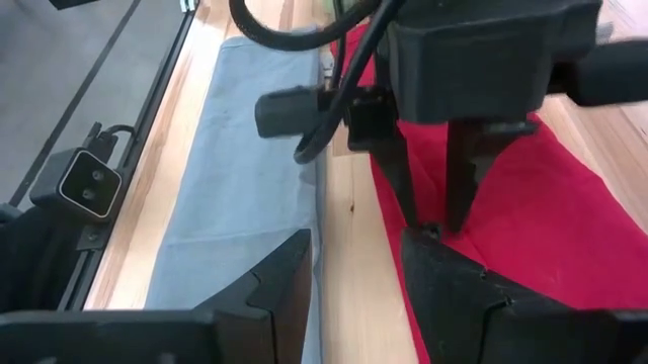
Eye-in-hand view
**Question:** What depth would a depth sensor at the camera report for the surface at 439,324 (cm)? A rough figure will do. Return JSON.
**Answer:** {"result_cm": 8}

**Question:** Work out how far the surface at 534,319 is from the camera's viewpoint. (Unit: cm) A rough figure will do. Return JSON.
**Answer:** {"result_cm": 5}

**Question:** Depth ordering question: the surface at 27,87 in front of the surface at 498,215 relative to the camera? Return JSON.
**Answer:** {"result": false}

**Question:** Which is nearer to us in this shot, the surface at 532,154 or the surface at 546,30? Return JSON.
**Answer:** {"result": "surface at 546,30"}

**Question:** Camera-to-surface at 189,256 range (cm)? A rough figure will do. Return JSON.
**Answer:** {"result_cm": 23}

